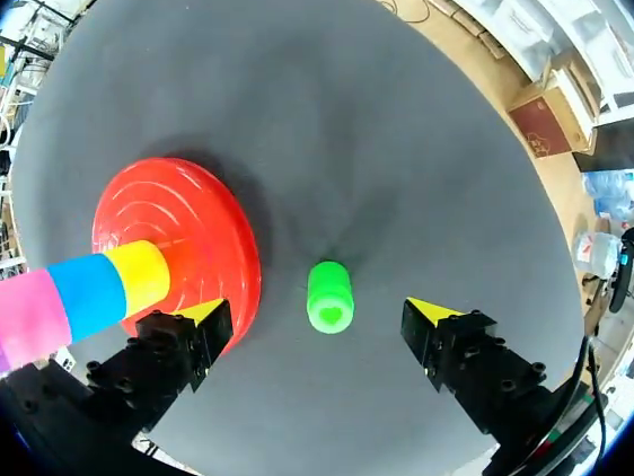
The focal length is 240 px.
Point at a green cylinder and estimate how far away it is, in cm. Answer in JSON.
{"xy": [329, 305], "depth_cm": 11.5}
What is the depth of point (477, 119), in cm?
15.2
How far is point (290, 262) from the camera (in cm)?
16.5
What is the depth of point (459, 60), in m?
0.814
